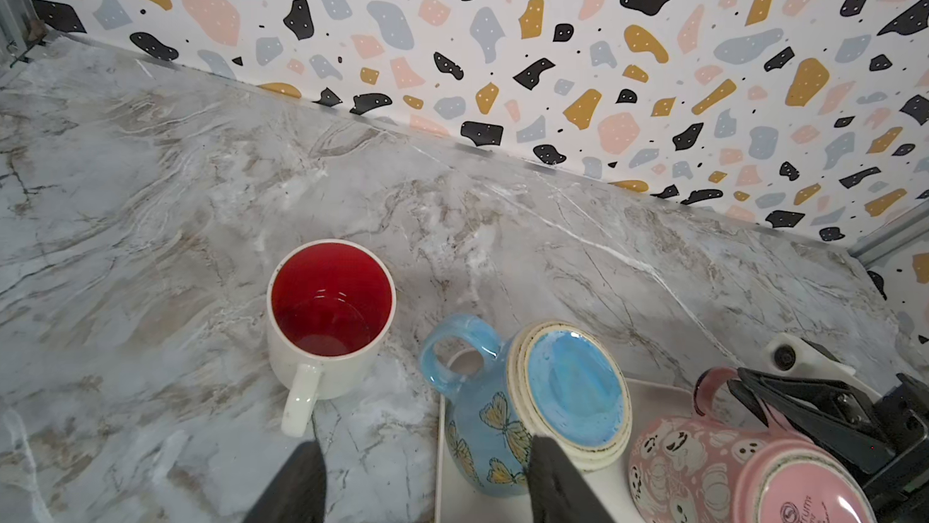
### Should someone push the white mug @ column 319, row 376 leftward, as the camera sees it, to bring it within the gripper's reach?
no

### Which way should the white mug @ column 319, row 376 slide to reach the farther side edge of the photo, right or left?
right

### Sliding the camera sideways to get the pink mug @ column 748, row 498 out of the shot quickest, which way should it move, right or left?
left

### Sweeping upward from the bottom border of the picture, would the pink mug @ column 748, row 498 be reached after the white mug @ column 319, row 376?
no

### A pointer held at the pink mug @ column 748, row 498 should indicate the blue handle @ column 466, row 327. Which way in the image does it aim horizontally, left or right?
left

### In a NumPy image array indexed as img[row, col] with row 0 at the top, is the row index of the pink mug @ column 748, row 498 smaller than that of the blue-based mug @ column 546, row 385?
no

